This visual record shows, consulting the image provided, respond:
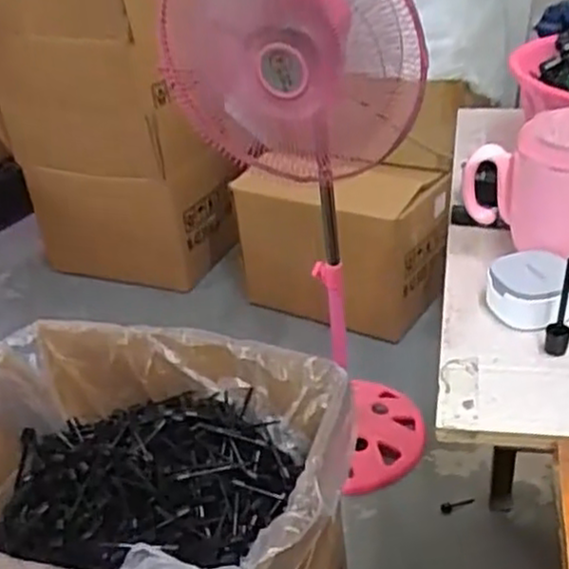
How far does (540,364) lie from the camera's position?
16.69 inches

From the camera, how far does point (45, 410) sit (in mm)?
1031

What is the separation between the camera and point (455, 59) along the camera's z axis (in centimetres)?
153.3

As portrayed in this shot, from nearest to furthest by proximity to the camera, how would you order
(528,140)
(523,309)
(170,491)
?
(523,309), (528,140), (170,491)

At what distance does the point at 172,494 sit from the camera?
32.75 inches

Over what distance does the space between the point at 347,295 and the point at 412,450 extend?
0.437m

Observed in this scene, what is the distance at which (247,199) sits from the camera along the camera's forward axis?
5.161 ft

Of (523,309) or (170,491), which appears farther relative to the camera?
(170,491)

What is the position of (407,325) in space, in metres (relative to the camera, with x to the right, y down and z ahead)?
(0.287, 0.097, 1.682)

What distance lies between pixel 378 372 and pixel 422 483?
1.224ft

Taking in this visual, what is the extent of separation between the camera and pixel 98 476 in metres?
0.864

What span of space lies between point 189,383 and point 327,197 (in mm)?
332

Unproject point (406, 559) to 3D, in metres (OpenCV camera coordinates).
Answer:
(0.198, 0.449, 1.132)

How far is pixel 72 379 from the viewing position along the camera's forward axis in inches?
40.59

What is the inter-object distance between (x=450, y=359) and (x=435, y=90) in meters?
1.171

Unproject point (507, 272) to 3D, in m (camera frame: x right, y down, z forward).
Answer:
(0.145, -0.008, 0.467)

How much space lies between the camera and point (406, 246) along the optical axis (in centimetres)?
154.2

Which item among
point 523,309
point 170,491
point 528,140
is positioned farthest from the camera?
point 170,491

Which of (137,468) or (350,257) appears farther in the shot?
(350,257)

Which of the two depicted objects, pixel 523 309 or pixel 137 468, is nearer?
pixel 523 309

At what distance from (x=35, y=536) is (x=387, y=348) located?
91.9cm

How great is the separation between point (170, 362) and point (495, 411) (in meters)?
0.628

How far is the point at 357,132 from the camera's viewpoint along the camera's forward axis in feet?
3.640
